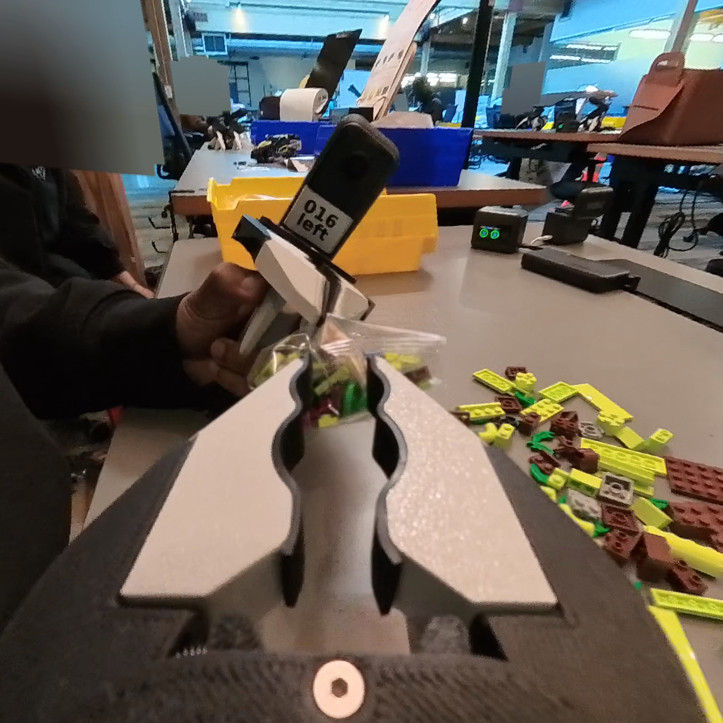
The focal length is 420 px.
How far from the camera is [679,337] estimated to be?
45.2 centimetres

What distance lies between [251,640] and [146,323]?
27.9 centimetres

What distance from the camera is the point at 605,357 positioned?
16.07 inches

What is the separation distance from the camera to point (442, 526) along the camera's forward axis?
73mm

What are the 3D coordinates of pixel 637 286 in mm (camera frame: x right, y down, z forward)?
(350, -92, 569)

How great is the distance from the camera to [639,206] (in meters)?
2.340

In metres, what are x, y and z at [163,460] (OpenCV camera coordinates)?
(-0.042, 0.021, 0.086)

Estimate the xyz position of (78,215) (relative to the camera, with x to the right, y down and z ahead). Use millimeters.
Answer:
(-606, -307, 901)

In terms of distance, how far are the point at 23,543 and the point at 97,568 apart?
0.583 ft

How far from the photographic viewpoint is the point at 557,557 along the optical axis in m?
0.069

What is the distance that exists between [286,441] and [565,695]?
6.7cm

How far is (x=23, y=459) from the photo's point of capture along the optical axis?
21.8cm

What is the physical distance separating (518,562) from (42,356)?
33.9cm

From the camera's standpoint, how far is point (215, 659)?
0.048 meters

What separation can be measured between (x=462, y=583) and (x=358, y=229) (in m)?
0.536

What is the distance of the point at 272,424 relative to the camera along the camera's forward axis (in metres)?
0.097

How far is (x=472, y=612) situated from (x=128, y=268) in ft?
6.747

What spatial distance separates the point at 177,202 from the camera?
2.479ft

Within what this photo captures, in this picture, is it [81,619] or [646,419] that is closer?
[81,619]

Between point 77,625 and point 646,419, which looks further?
point 646,419
